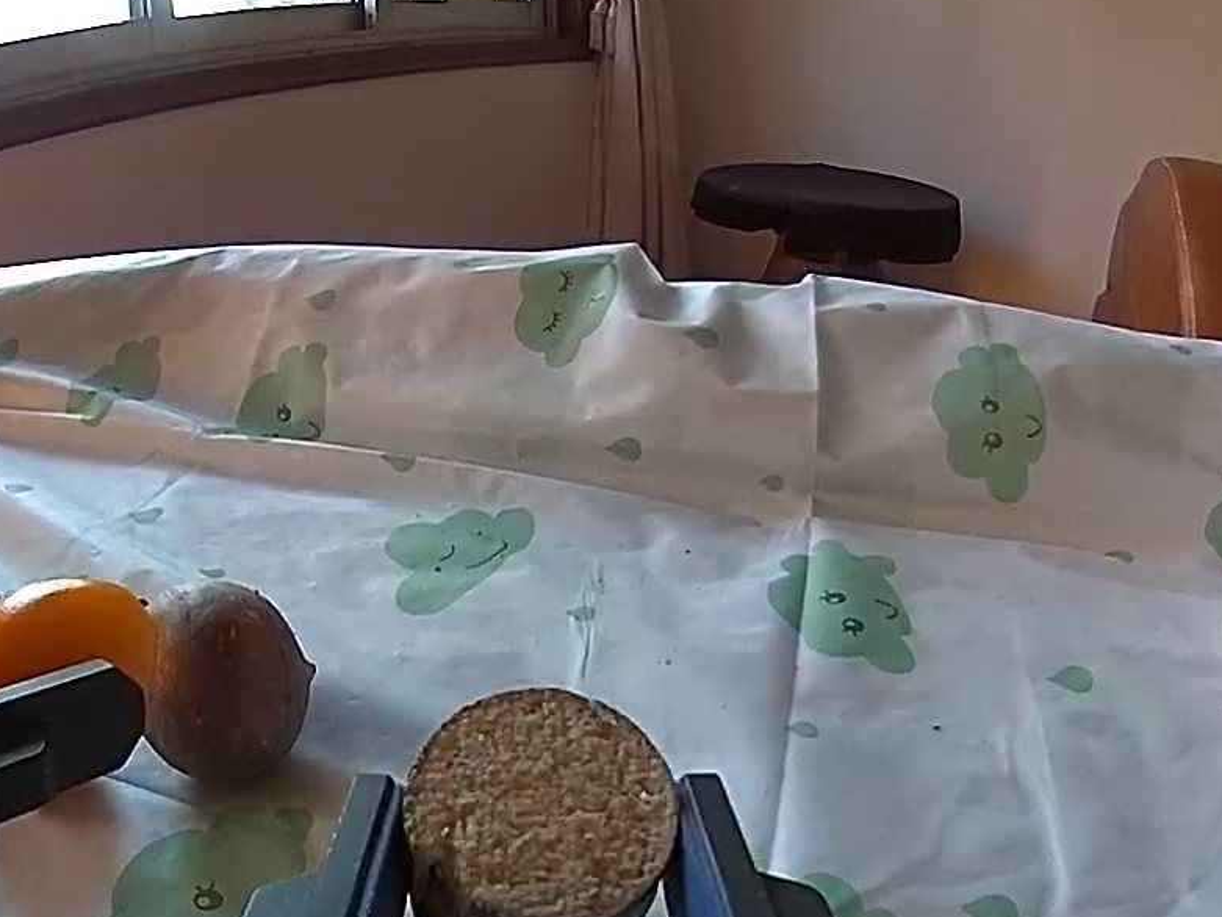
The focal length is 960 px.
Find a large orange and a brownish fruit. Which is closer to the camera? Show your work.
Large orange: at (60, 623), depth ≈ 14.9 cm
Brownish fruit: at (224, 701), depth ≈ 20.4 cm
Depths: 14.9 < 20.4
Closer to the camera: large orange
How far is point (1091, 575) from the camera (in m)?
0.29
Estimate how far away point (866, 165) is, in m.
2.17
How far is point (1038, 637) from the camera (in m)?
0.26
